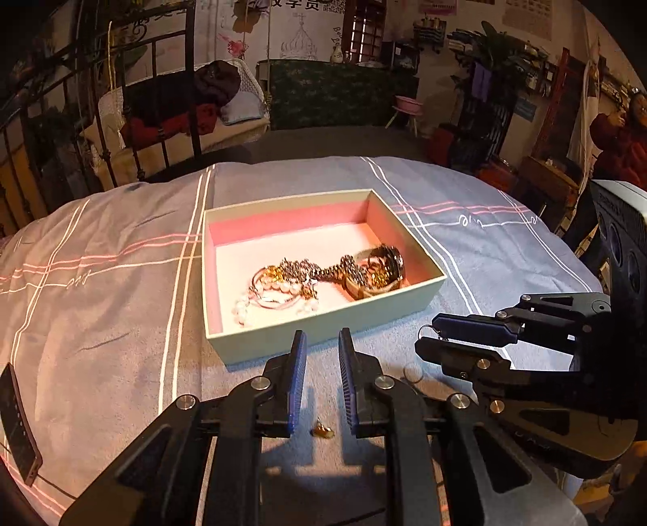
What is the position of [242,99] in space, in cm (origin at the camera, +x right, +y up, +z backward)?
(-50.4, 107.7, -121.2)

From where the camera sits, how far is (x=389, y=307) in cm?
19.8

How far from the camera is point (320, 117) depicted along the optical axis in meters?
2.192

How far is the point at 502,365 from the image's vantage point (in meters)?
0.095

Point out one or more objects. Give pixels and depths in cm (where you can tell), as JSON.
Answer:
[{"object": "box", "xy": [324, 324], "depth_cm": 18.0}, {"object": "bedspread", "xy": [101, 283]}]

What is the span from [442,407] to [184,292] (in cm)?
25.5

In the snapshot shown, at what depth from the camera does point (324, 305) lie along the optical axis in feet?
0.758

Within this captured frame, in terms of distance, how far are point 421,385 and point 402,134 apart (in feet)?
9.610

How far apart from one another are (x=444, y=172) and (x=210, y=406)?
1.896ft

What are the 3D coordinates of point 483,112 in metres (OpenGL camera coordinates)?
(1.505, 1.501, -1.596)

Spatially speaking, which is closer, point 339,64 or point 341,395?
point 341,395

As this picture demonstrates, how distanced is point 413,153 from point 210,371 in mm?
2383

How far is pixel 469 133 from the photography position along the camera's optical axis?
1.614 metres

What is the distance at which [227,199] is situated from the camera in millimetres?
344

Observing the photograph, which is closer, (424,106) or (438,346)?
(438,346)

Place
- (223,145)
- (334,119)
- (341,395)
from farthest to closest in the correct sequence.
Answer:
(334,119)
(223,145)
(341,395)

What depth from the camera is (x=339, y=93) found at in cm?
207.7

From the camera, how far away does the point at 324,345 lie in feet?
0.663
